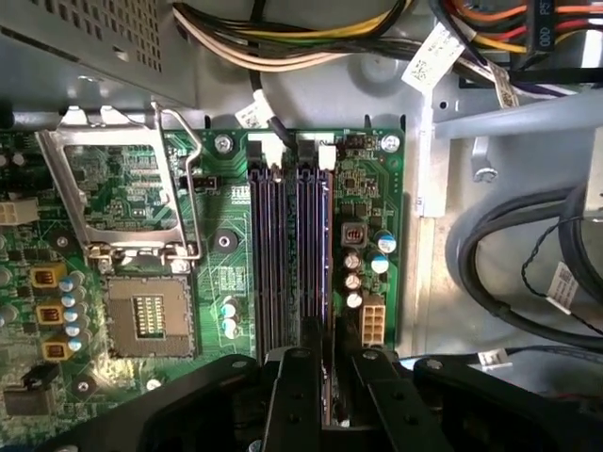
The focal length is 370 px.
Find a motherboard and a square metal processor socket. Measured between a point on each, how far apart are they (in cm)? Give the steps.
Motherboard: at (179, 261), depth ~ 16.9 cm
Square metal processor socket: at (149, 313), depth ~ 17.6 cm
Gap in the image plane ~ 3.0 cm
Depth gap = 17.6 - 16.9 = 0.7 cm
Total distance = sqrt(gap in the image plane**2 + depth gap**2) = sqrt(3.0**2 + 0.7**2) = 3.1 cm
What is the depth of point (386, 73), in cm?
16.5
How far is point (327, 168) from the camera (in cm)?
14.7
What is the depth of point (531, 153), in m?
0.17
